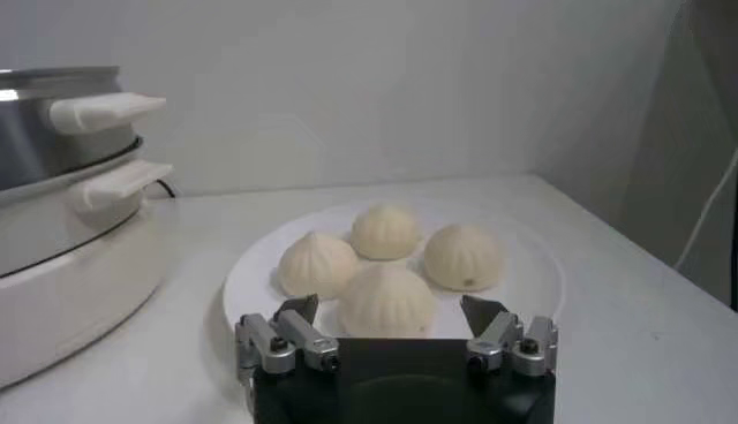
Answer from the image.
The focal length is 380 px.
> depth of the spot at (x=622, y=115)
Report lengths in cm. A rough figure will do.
70
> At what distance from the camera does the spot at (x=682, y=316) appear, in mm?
330
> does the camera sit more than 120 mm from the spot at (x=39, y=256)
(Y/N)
Y
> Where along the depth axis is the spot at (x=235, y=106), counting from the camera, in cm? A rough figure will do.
63
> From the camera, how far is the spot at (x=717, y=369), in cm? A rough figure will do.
28
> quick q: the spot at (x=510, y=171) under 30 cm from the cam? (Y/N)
N
